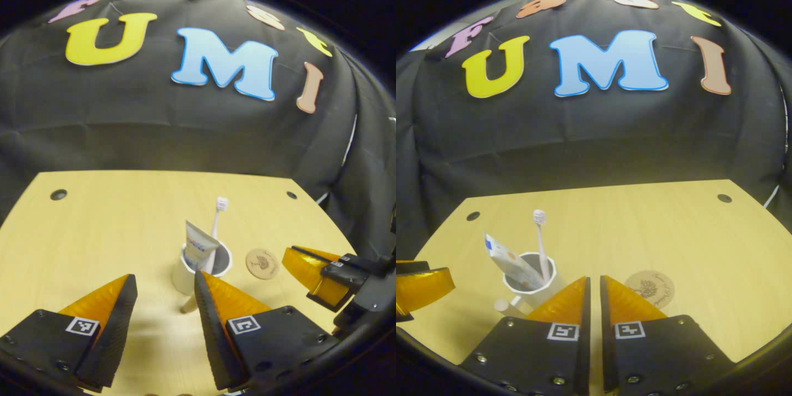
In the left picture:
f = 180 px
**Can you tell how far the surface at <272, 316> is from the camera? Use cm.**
I'd estimate 6.8 cm.

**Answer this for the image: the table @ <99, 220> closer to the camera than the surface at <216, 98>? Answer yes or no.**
yes

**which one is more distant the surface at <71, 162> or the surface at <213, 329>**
I'd go with the surface at <71, 162>.

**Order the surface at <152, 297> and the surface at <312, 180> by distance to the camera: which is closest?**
I'd say the surface at <152, 297>.

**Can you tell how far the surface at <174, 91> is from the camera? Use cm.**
49.3 cm from the camera.

